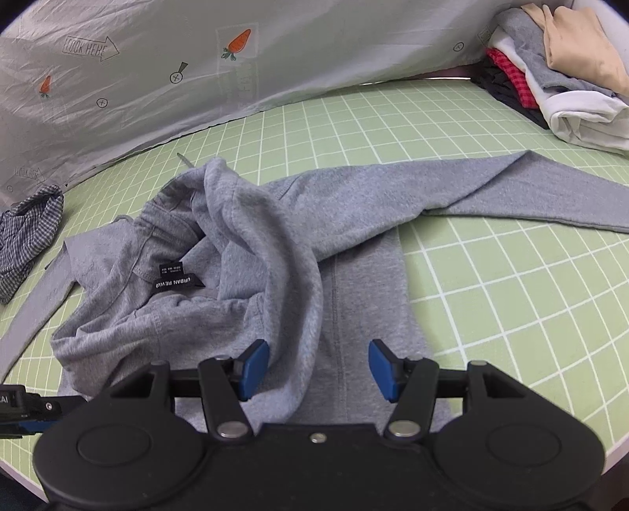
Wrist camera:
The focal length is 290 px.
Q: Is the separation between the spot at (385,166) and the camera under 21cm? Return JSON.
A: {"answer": false}
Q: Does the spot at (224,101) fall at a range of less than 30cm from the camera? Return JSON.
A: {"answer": false}
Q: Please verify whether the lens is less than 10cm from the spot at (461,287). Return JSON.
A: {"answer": false}
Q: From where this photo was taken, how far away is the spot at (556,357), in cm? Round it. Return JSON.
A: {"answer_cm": 16}
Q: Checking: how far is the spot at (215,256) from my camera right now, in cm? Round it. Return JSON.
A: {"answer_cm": 26}
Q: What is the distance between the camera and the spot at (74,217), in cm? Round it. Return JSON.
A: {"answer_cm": 44}
